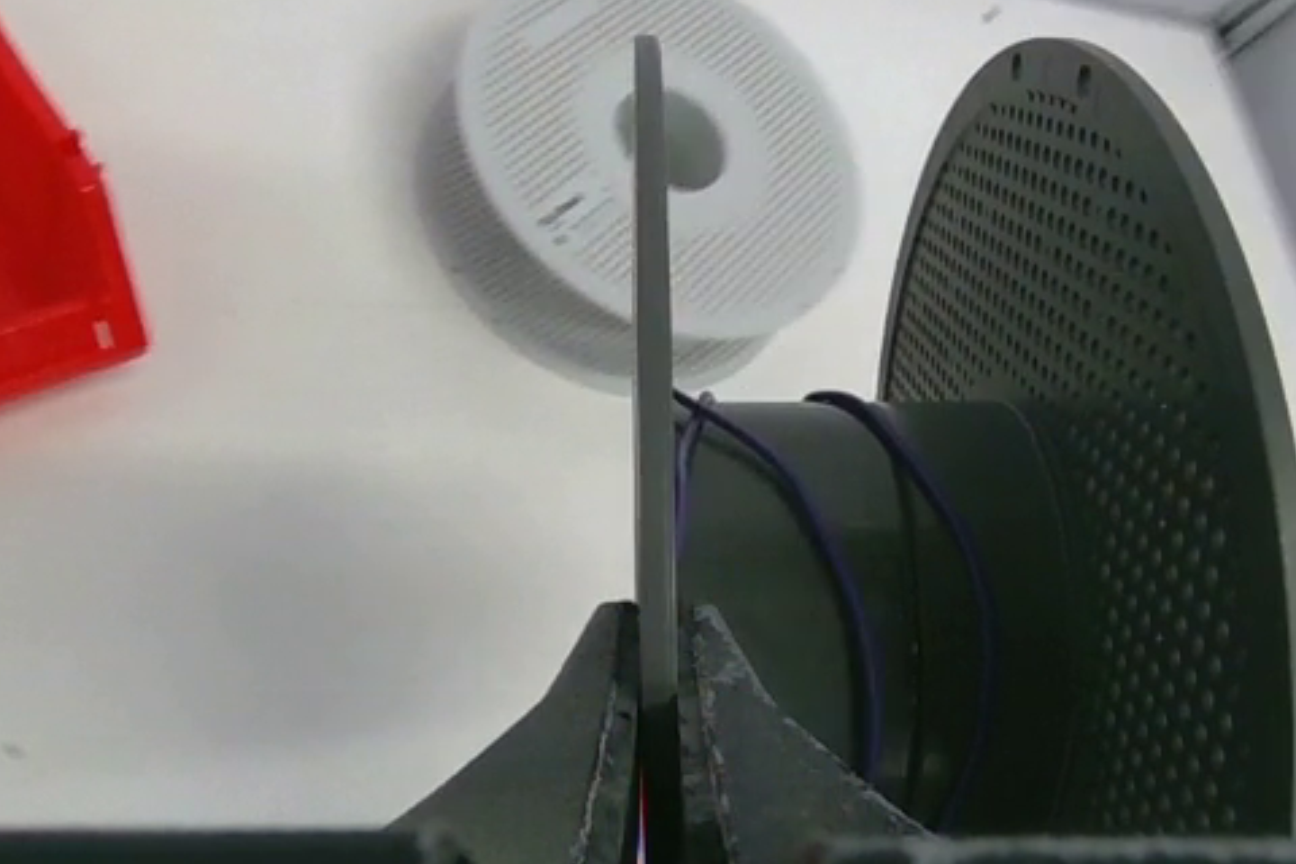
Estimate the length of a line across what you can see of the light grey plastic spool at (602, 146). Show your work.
Physical span ≈ 18.5 cm
Opposite edges: (476, 20), (781, 325)
Span in pixels = sqrt((781 - 476)^2 + (325 - 20)^2) = 431 px
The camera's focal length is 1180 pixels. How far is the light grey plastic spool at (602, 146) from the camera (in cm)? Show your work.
Distance from the camera = focal length * physical span / span in pixels = 1180 * 18.5 / 431 = 50.6 cm
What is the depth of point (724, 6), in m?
0.565
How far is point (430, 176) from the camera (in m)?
0.542
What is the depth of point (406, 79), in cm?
55.6
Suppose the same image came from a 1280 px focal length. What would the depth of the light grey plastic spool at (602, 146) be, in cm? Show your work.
Distance from the camera = focal length * physical span / span in pixels = 1280 * 18.5 / 431 = 54.9 cm
